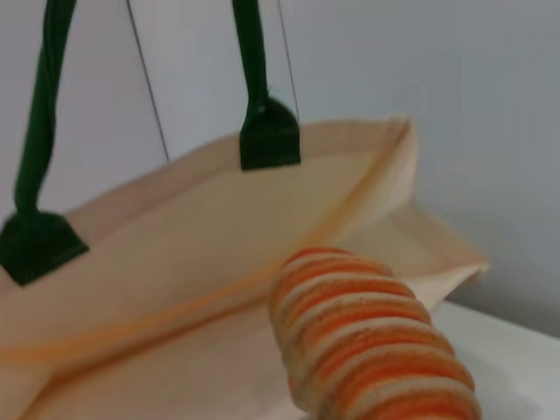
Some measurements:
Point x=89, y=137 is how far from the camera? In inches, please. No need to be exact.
About 34 in.

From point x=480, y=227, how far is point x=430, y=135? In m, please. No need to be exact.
About 0.09 m.

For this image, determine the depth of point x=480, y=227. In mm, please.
About 455 mm.

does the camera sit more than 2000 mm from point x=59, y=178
No.

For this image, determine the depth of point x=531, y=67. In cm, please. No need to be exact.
About 37 cm.

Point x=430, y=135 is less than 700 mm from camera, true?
Yes.

